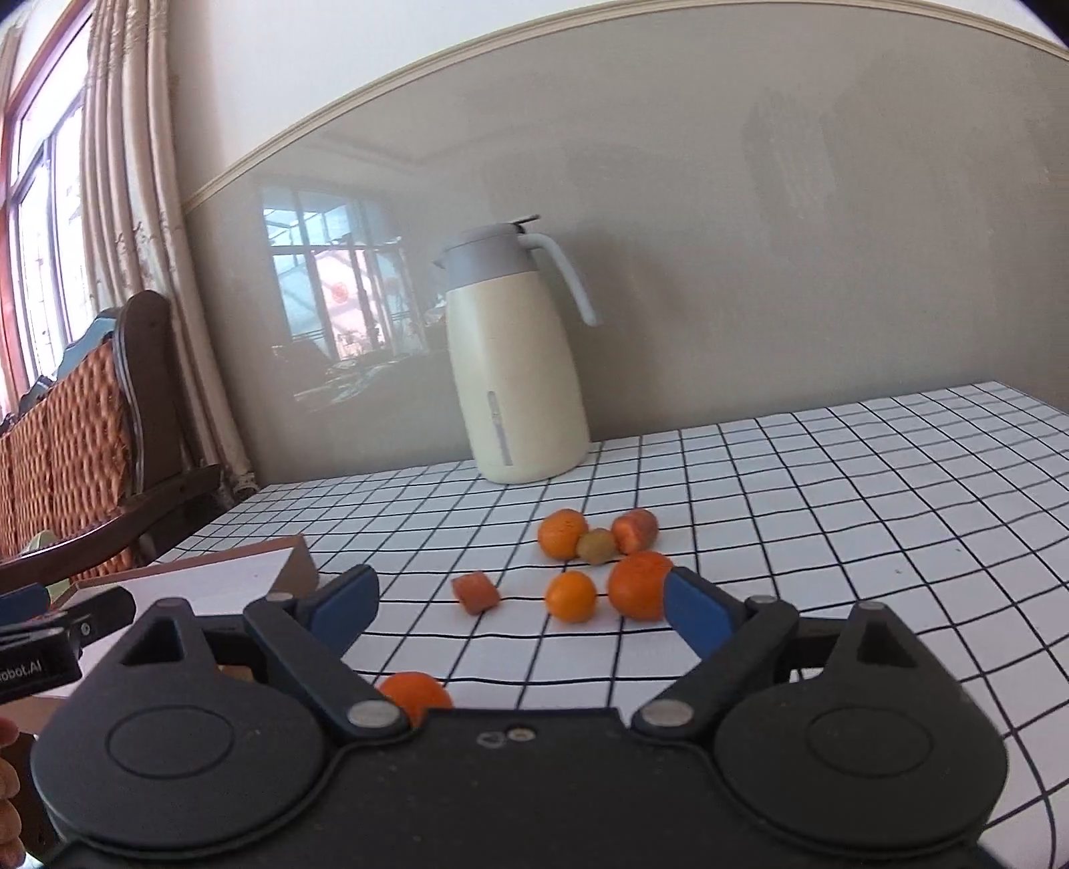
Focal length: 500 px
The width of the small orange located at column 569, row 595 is 30mm.
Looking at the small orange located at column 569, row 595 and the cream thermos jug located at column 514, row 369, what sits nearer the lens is the small orange.
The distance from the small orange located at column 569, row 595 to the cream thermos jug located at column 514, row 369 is 270mm.
